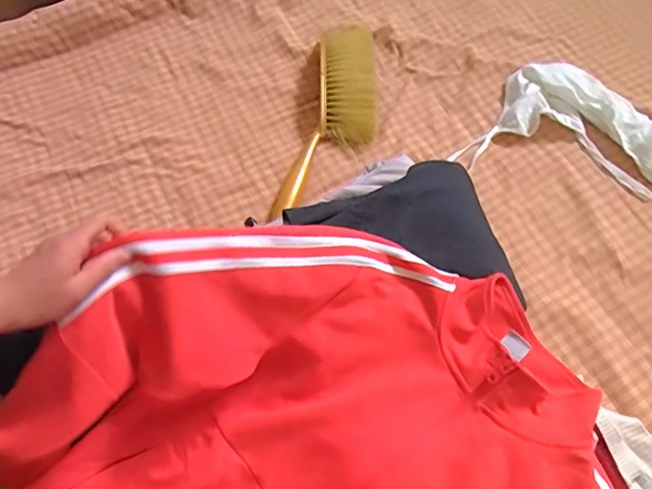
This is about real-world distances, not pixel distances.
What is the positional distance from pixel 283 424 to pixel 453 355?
7.36 inches

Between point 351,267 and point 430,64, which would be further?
point 430,64

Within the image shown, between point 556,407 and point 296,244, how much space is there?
30.1cm

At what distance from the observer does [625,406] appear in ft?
1.875

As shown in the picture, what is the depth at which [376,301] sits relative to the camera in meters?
0.549

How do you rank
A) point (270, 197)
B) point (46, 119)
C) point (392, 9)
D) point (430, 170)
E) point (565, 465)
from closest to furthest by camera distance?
1. point (565, 465)
2. point (430, 170)
3. point (270, 197)
4. point (46, 119)
5. point (392, 9)

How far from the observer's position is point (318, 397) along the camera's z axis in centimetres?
54.1

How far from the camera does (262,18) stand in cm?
88.0

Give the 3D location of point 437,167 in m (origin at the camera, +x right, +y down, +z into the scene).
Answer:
(0.138, -0.096, 0.641)

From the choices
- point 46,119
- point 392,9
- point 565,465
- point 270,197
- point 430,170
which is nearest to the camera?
point 565,465

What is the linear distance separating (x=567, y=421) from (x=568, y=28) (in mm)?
670

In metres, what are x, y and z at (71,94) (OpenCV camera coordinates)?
(-0.408, -0.240, 0.832)

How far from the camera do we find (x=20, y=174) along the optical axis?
29.98 inches

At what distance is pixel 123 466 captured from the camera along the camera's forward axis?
21.22 inches

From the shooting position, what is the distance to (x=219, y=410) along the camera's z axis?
561 mm

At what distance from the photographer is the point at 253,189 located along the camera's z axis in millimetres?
733

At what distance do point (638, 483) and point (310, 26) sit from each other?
0.790 metres

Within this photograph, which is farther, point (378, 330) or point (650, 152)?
point (650, 152)

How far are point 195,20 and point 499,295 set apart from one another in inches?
27.14

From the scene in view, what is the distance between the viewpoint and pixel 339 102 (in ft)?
2.492

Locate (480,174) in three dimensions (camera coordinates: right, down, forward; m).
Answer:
(0.216, -0.099, 0.727)

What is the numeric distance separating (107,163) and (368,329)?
48.0 centimetres

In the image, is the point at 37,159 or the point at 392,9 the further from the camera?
the point at 392,9
